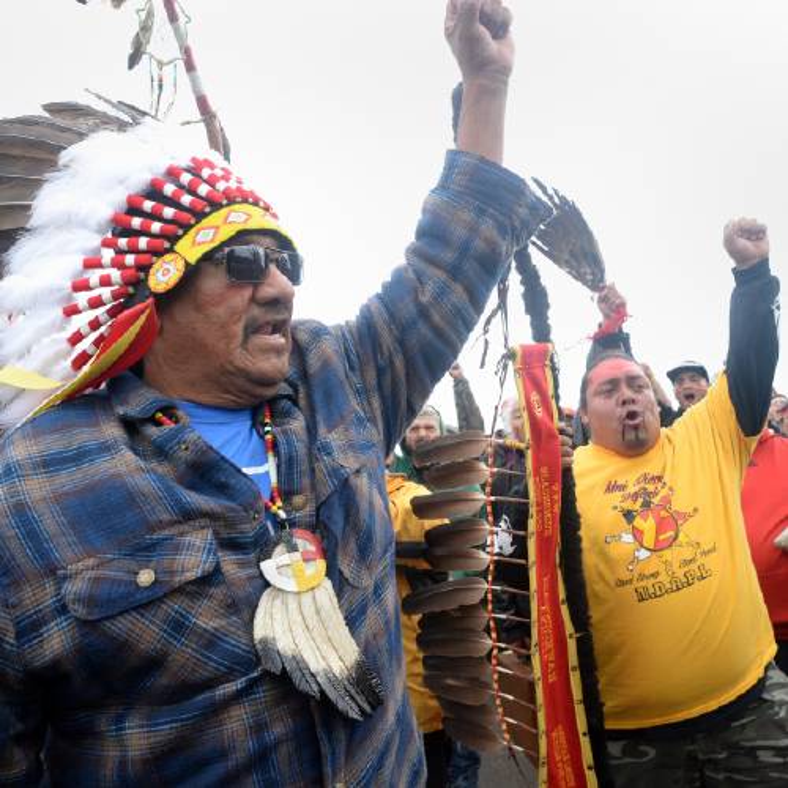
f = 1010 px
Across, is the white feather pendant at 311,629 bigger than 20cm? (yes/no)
No.

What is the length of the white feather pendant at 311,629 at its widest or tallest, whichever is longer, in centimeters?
Approximately 23cm.

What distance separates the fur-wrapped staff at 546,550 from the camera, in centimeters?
Approximately 182cm.

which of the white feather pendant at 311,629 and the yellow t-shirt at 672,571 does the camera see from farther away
The yellow t-shirt.

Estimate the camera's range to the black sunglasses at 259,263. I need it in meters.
Approximately 1.38m.

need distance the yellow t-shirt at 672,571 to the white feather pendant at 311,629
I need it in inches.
Approximately 36in.

